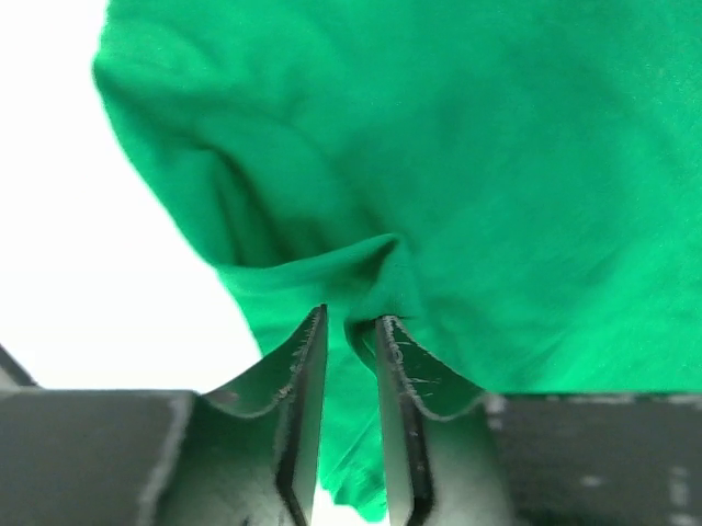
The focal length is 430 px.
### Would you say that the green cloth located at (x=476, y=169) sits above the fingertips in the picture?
yes

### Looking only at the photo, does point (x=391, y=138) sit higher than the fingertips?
yes

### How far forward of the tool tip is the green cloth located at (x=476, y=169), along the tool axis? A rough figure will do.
about 4 cm

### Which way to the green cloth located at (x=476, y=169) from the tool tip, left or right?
right

